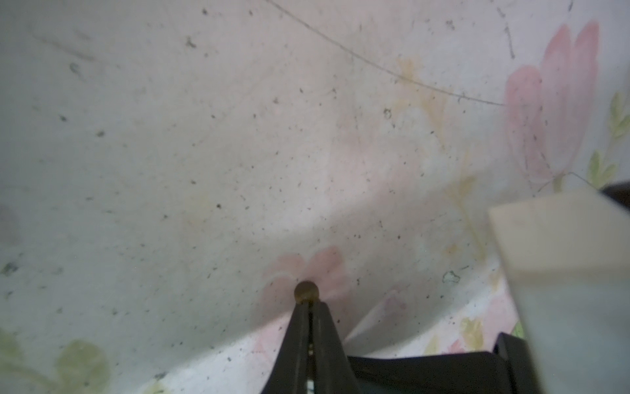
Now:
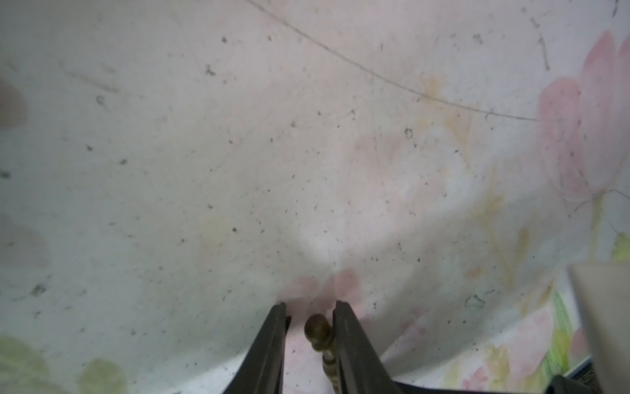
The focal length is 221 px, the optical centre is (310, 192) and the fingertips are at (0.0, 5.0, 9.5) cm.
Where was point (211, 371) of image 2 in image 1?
[197, 350]
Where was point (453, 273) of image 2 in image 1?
[430, 250]
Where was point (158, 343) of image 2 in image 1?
[141, 322]
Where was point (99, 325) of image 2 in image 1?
[78, 305]
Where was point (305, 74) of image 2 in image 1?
[287, 51]
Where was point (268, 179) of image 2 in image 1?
[252, 155]
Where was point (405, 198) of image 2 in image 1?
[385, 177]
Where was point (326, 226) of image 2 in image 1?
[310, 203]
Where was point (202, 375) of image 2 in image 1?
[188, 354]
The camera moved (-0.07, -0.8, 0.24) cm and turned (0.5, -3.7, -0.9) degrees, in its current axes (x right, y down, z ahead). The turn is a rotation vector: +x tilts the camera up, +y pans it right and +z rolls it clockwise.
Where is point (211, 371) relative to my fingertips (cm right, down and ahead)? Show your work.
In image 1: (197, 350)
Lens distortion: small
With the camera's turn undone = (197, 350) rotated by (-0.5, 3.7, 0.9) degrees = (211, 346)
Disparity in y = 346 - 371 = -25 px
Pixels from centre = 346 - 192 = 154 px
Depth = (focal length · move down - pixels from centre · move ahead) / disparity = (221 · (-0.8) - 154 · 0.24) / (-25) = (-176.8 - 36.96) / (-25) = -213.76 / (-25) = 8.6 cm
Right of the camera ≈ -3.9 cm
Down from the camera ≈ 6.5 cm
Offset = (right, down, depth) - fingertips = (-3.9, 6.5, 8.6) - (0.0, 5.0, 9.5) = (-3.9, 1.5, -0.9) cm
Would the fingertips close on that exact spot? maybe
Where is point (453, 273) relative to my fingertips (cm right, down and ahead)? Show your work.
In image 1: (430, 250)
Lens distortion: small, but non-square pixels can throw off triangulation
Depth by eye ≈ 12.6 cm
Right of the camera ≈ 8.1 cm
Down from the camera ≈ 4.3 cm
Offset = (right, down, depth) - fingertips = (8.1, 4.3, 12.6) - (0.0, 5.0, 9.5) = (8.1, -0.7, 3.1) cm
Would the fingertips close on that exact spot? no
